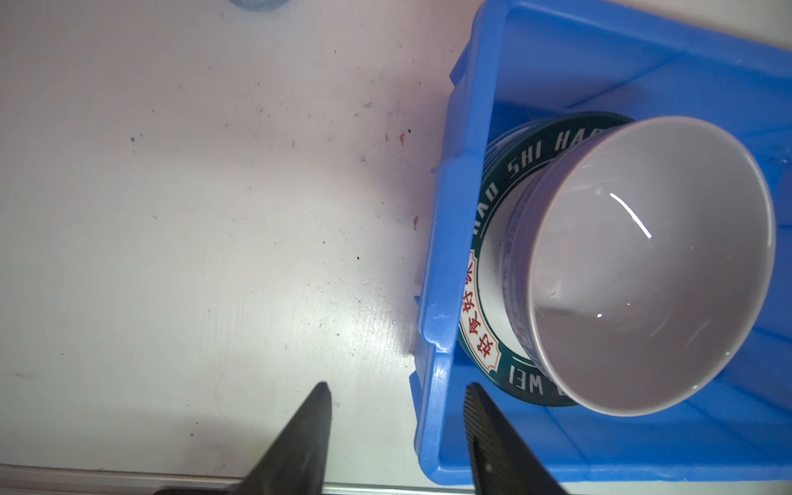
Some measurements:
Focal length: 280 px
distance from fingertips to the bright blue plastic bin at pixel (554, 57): 184 millimeters
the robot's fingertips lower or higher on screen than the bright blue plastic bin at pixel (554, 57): lower
